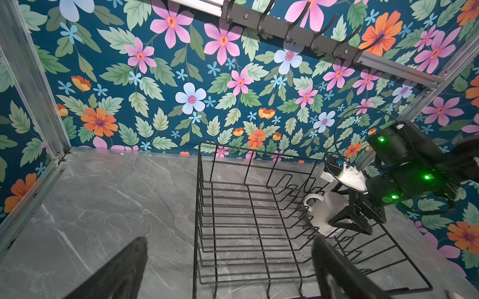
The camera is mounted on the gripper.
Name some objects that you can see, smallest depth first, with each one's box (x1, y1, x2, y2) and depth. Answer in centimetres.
1. black hook rail: [221, 0, 380, 63], 35.1 cm
2. black wire dish rack: [192, 142, 432, 299], 42.7 cm

